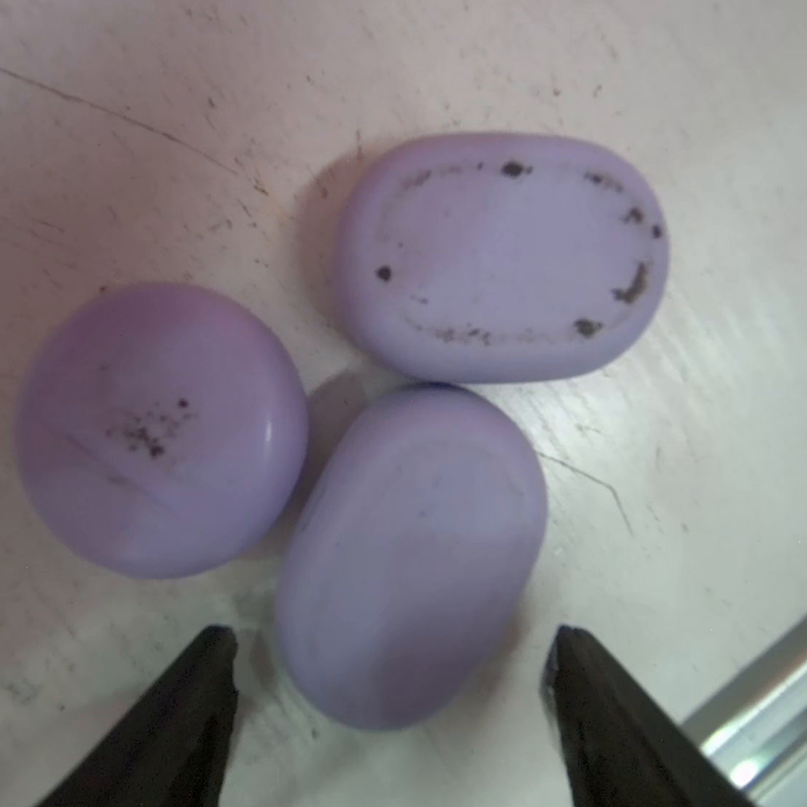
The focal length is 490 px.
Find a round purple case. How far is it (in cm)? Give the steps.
Position in the image: (503, 239)
Edges: (337, 258), (668, 258)
Apparent span = 668 - 337 = 331 px
Actual span ≈ 5.3 cm
Depth = focal length × actual span / apparent span = 490 × 5.3 / 331 = 7.8 cm
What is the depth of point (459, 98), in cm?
10.1
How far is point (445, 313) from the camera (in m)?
0.076
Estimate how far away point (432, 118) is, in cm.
10.0
